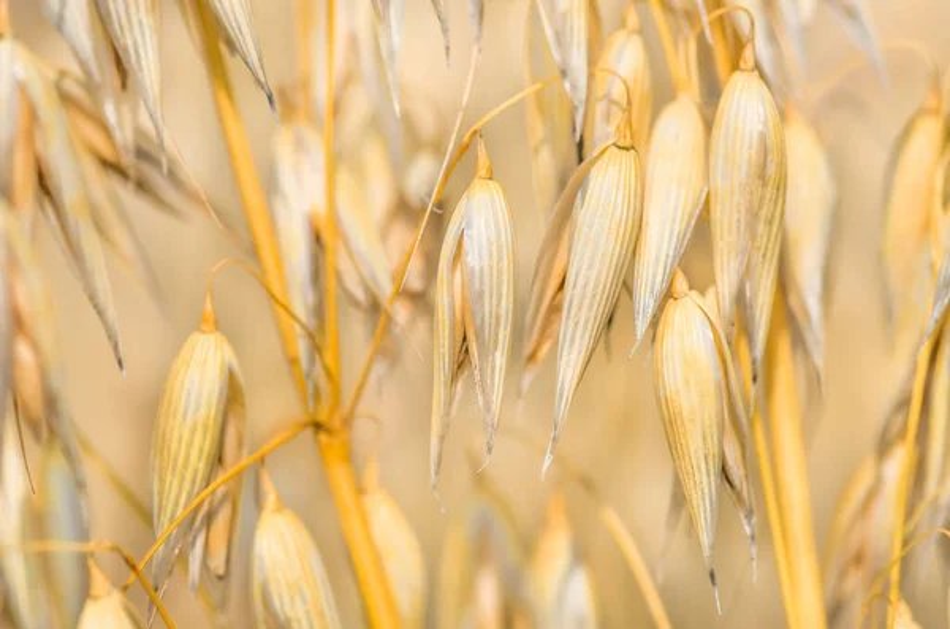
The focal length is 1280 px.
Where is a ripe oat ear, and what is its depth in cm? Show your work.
Pixel: (70, 195)
Endpoints: (26, 49), (121, 369)
Size in the image = sqrt((121 - 26)**2 + (369 - 49)**2) = 334 px
True size ~ 2.6 cm
Depth = focal length * true size / size in the image = 1280 * 2.6 / 334 = 10.0 cm
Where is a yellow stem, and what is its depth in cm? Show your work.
Pixel: (217, 485)
Endpoints: (122, 587), (312, 422)
Size in the image = sqrt((312 - 122)**2 + (587 - 422)**2) = 252 px
True size ~ 1.9 cm
Depth = focal length * true size / size in the image = 1280 * 1.9 / 252 = 9.7 cm
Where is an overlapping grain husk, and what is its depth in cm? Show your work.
Pixel: (198, 453)
Endpoints: (192, 590), (208, 304)
Size in the image = sqrt((208 - 192)**2 + (590 - 304)**2) = 286 px
True size ~ 2.2 cm
Depth = focal length * true size / size in the image = 1280 * 2.2 / 286 = 9.8 cm
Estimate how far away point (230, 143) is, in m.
0.103
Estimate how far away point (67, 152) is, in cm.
9.9
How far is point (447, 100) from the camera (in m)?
0.107
